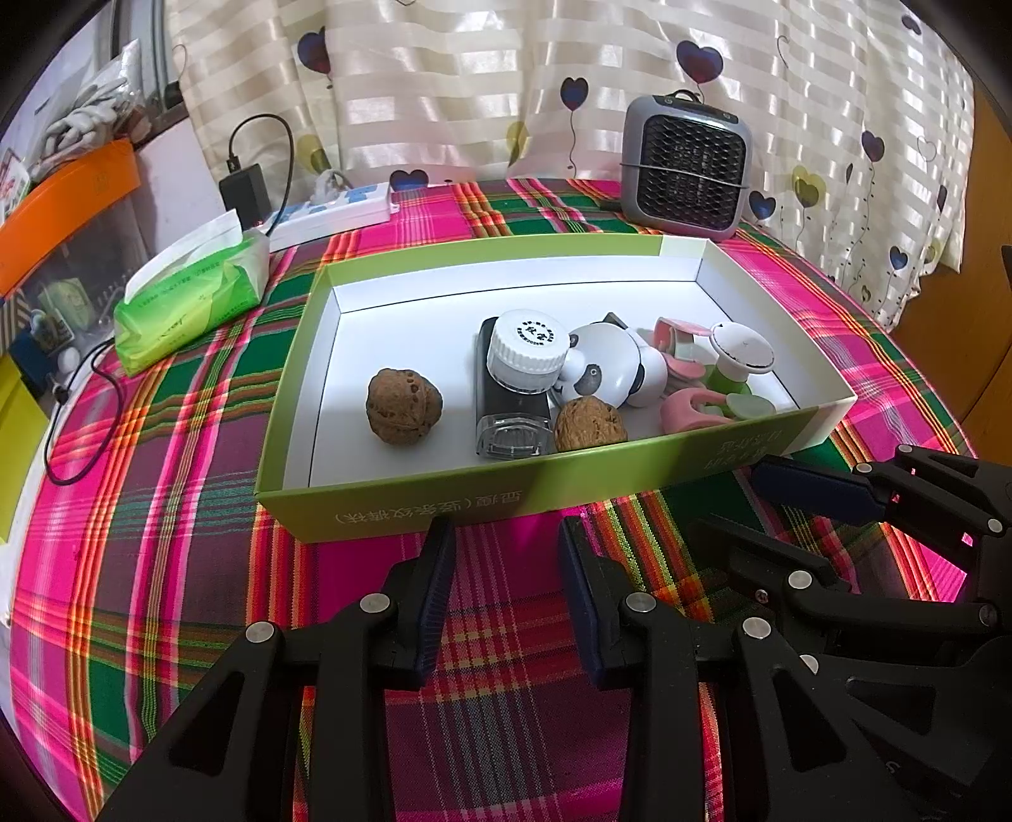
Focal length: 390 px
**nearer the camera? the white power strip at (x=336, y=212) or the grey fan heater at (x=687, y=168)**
the grey fan heater

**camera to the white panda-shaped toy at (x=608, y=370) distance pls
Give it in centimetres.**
14.2 cm

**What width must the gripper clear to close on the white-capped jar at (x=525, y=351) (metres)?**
0.026 m

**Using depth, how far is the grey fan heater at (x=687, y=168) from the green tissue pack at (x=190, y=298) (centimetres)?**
40.4 cm

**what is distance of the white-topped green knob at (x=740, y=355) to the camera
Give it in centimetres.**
14.0 cm

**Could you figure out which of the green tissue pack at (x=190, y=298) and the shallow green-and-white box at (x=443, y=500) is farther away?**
the green tissue pack

